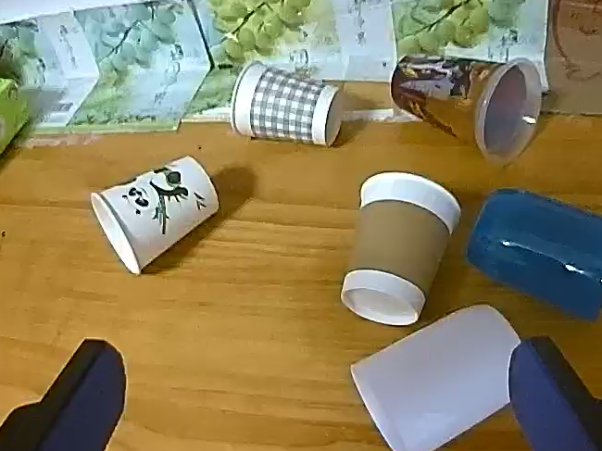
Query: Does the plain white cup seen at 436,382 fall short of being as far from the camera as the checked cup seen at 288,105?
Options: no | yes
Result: yes
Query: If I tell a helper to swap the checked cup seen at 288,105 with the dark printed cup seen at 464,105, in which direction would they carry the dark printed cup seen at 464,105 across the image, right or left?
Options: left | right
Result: left
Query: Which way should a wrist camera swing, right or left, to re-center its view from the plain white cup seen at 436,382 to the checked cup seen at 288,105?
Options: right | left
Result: left
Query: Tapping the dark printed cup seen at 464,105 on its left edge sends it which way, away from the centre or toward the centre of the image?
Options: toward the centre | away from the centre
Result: away from the centre
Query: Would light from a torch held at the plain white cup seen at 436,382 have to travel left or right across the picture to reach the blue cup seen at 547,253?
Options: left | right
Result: right
